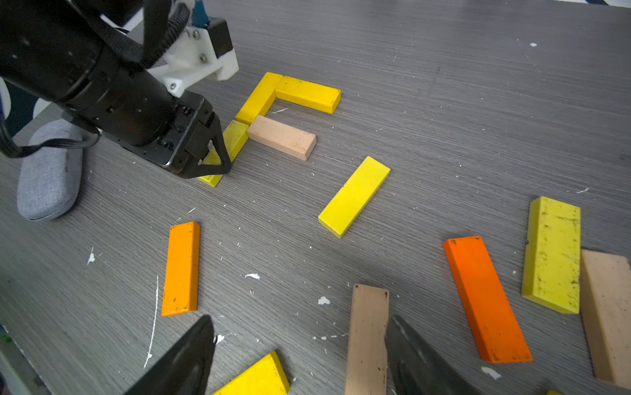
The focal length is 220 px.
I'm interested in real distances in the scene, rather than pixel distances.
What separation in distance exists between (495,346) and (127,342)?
0.33 metres

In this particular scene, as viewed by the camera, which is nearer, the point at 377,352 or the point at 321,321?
the point at 377,352

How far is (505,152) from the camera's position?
0.24 m

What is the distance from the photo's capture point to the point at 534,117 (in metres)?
0.25

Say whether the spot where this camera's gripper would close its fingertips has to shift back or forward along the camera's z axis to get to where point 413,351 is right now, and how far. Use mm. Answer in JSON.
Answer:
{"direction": "back", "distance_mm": 23}

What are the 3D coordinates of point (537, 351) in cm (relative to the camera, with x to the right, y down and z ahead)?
(18.0, 10.9, 17.0)

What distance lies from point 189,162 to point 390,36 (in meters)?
0.35

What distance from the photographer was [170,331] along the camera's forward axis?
0.22 m

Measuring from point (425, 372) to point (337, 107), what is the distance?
0.29 metres

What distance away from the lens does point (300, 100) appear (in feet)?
1.02

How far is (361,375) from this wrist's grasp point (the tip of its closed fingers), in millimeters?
114

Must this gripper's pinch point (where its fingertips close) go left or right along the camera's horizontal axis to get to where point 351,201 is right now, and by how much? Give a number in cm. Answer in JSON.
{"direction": "right", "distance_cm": 4.7}

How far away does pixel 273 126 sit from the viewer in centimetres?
28.9

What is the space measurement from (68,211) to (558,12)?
0.74 m

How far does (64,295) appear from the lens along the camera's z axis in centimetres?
25.6

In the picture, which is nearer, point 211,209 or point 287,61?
point 211,209

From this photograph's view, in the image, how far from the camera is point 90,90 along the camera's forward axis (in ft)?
0.46

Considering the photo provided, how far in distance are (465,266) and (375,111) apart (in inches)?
7.72

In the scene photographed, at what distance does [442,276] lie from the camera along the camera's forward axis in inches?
7.91

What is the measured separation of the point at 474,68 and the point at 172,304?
0.45 meters

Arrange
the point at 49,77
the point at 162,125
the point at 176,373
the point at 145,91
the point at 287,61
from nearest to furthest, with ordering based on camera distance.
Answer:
the point at 176,373 → the point at 49,77 → the point at 145,91 → the point at 162,125 → the point at 287,61

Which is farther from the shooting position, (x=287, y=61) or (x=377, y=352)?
(x=287, y=61)

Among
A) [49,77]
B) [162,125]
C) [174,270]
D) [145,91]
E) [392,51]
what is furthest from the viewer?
[392,51]

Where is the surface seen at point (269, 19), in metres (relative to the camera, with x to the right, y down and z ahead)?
(-0.068, -0.322, 0.423)

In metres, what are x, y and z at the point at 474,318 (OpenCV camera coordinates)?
(0.134, 0.088, 0.174)

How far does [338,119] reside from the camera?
296mm

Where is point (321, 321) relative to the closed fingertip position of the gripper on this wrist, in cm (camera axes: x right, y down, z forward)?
(1.4, 5.3, 10.7)
